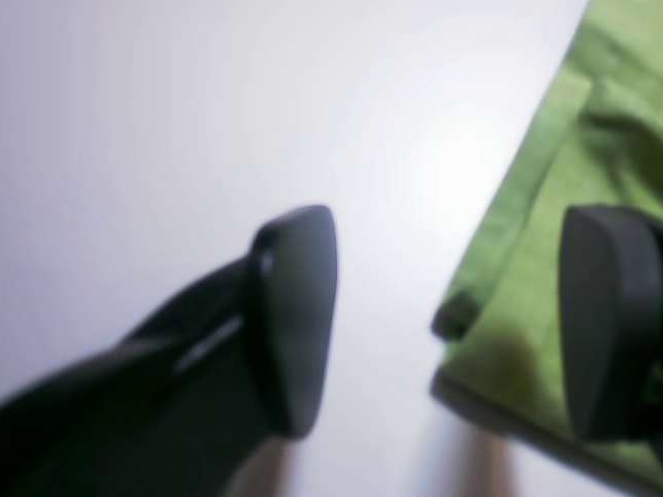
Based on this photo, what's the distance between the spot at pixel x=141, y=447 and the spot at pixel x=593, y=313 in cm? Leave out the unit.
6.8
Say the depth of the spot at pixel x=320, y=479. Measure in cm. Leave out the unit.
14.3
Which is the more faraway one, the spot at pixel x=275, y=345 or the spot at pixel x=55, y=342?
spot at pixel x=55, y=342
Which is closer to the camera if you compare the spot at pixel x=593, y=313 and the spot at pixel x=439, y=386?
spot at pixel x=593, y=313
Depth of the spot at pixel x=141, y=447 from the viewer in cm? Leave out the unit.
6.8
